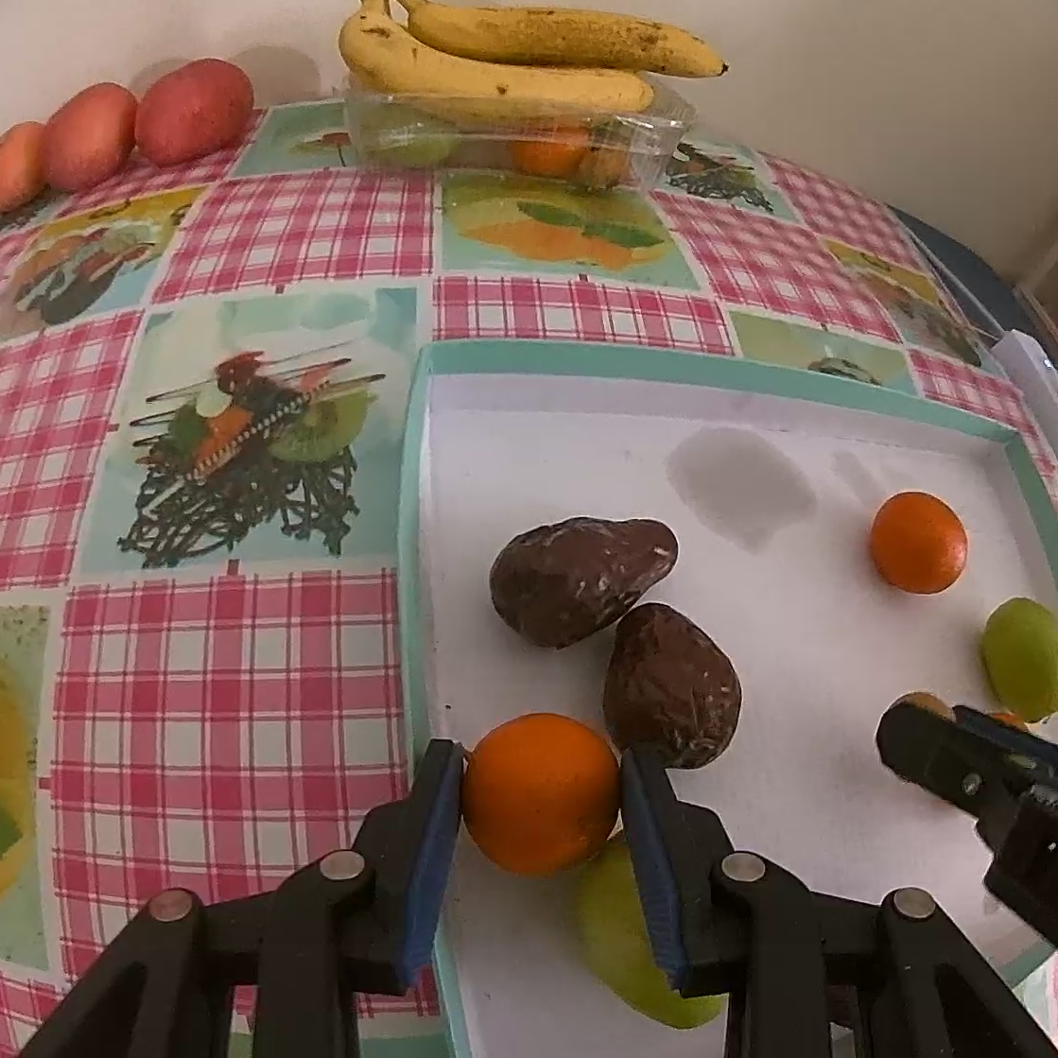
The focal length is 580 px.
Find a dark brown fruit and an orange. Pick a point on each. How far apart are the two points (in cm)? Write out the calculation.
Dark brown fruit: at (563, 580), depth ≈ 13.6 cm
Orange: at (543, 775), depth ≈ 10.8 cm
Offset across the image ≈ 3.9 cm
Depth offset = 13.6 - 10.8 = 2.8 cm
Total distance = √(offset across the image² + depth offset²) = √(3.9² + 2.8²) = 4.8 cm
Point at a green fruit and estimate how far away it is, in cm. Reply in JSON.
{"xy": [611, 925], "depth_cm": 10.7}
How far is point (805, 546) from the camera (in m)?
0.186
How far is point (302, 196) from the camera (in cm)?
21.8
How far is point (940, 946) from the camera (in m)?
0.053
